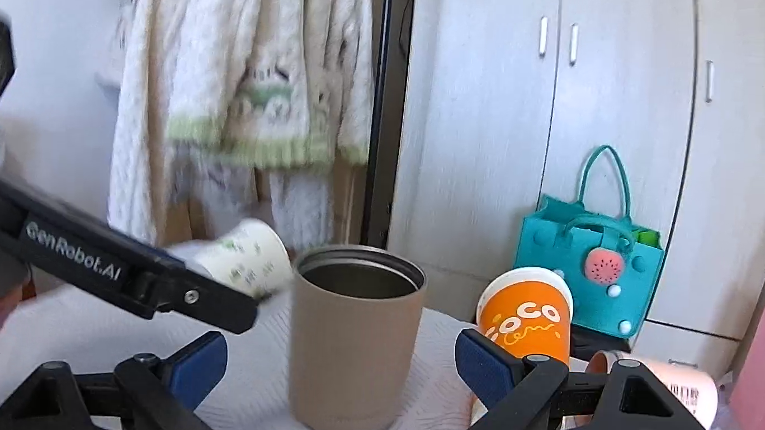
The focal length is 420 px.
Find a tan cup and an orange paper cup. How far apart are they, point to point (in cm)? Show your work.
Tan cup: pixel (330, 313), depth ~ 20.9 cm
Orange paper cup: pixel (525, 311), depth ~ 27.4 cm
Difference in the image plane ~ 13.8 cm
Depth difference = 27.4 - 20.9 = 6.5 cm
Distance = sqrt(difference in the image plane**2 + depth difference**2) = sqrt(13.8**2 + 6.5**2) = 15.3 cm
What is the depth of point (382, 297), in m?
0.244
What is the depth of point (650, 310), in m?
0.811
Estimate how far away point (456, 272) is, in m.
1.018
